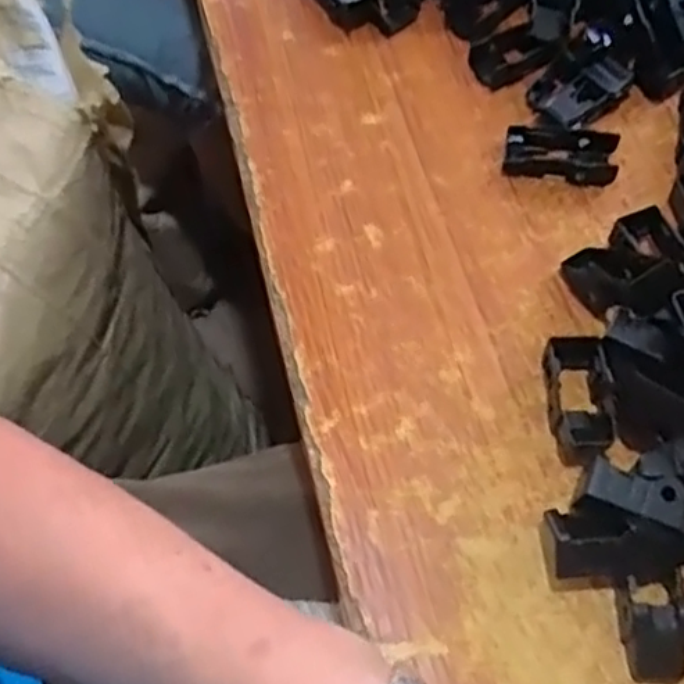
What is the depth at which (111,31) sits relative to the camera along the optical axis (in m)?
0.691

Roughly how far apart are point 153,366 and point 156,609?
418 mm

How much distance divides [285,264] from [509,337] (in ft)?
0.356

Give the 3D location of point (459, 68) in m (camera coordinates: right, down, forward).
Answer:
(0.064, -0.147, 0.466)

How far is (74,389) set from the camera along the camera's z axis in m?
0.555

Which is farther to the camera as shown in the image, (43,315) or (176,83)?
(176,83)

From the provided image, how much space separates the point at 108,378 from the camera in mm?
598

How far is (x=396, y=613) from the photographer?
1.068 ft

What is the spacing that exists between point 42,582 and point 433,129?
0.295 metres

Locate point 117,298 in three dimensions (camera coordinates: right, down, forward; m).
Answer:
(-0.155, -0.030, 0.595)

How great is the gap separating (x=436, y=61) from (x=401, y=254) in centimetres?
13.0

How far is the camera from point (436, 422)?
0.367m

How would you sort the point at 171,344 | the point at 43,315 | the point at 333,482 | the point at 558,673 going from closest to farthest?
the point at 558,673, the point at 333,482, the point at 43,315, the point at 171,344

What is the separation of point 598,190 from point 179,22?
431mm

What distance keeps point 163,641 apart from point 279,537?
16.3cm

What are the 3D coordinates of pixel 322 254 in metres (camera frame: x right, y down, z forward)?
(-0.009, -0.041, 0.409)

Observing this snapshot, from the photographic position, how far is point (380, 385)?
37.4 centimetres

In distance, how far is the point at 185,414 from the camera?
72.6cm

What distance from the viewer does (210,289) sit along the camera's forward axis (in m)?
1.048

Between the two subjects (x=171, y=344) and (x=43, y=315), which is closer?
(x=43, y=315)

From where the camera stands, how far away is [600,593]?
0.330 meters

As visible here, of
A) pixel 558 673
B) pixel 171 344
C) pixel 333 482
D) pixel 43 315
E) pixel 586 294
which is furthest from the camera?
pixel 171 344

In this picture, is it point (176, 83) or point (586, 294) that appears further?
point (176, 83)
